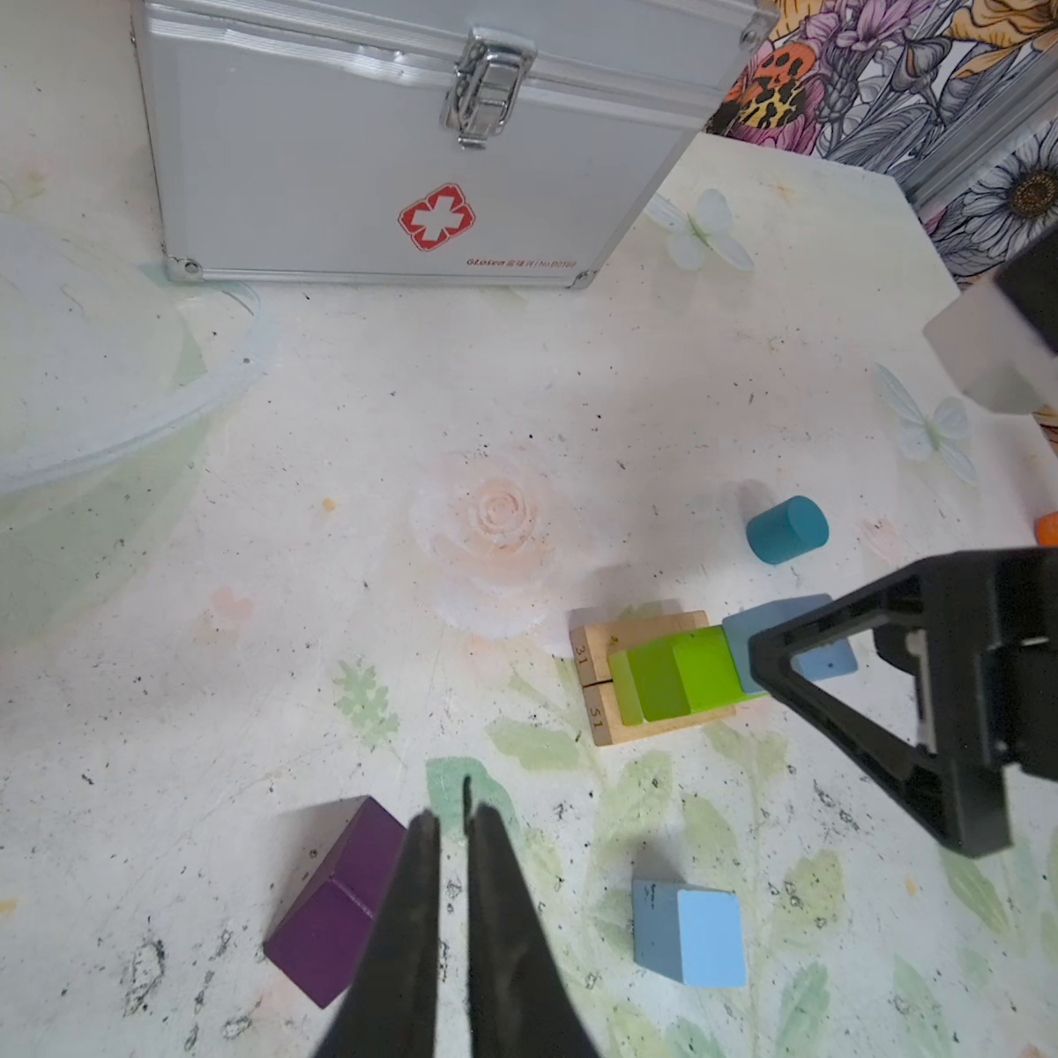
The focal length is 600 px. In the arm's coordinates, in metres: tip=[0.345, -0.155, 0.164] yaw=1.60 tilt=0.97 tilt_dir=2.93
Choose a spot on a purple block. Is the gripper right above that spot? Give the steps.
Purple block: pixel (317, 942)
Going straight down, the gripper lands at: (319, 841)
Error right in the picture ≈ 0.000 m
Error up in the picture ≈ -0.028 m
Picture right, in the arm's axes = (cos(yaw), sin(yaw)) = (cos(1.60), sin(1.60)) = (-0.029, 1.000)
Picture up, in the arm's axes = (-sin(yaw), cos(yaw)) = (-1.000, -0.029)
Move = error right × picture right + error up × picture up = 0.000 × (-0.029, 1.000) + (-0.028) × (-1.000, -0.029) = (0.028, 0.001) m
Target = tip + move = (0.345, -0.155) + (0.028, 0.001) = (0.373, -0.154) m
Distance to move = √(0.028² + 0.001²) = 0.028 m
Lined up (within 0.02 m)? 0.028 ≥ 0.02, so no
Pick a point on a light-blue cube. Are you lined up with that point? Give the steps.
Light-blue cube: pixel (688, 927)
Going straight down, the gripper lands at: (319, 841)
Error right in the picture ≈ 0.139 m
Error up in the picture ≈ -0.030 m
Picture right, in the arm's axes = (cos(yaw), sin(yaw)) = (cos(1.60), sin(1.60)) = (-0.029, 1.000)
Picture up, in the arm's axes = (-sin(yaw), cos(yaw)) = (-1.000, -0.029)
Move = error right × picture right + error up × picture up = 0.139 × (-0.029, 1.000) + (-0.030) × (-1.000, -0.029) = (0.026, 0.140) m
Target = tip + move = (0.345, -0.155) + (0.026, 0.140) = (0.371, -0.015) m
Distance to move = √(0.026² + 0.140²) = 0.142 m
Lined up (within 0.02 m)? 0.142 ≥ 0.02, so no
